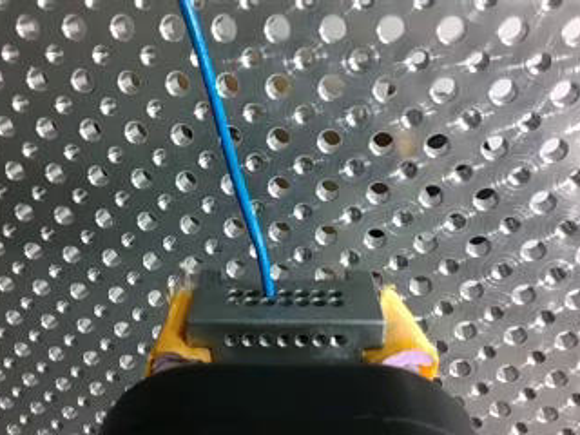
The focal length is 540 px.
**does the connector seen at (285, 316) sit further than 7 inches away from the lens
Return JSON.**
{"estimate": false}

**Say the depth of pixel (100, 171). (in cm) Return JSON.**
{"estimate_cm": 23.7}

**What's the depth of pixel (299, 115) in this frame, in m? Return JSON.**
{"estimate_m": 0.211}

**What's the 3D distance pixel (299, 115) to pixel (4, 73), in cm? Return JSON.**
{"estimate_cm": 12.4}

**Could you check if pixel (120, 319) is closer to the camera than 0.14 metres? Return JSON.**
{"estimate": false}

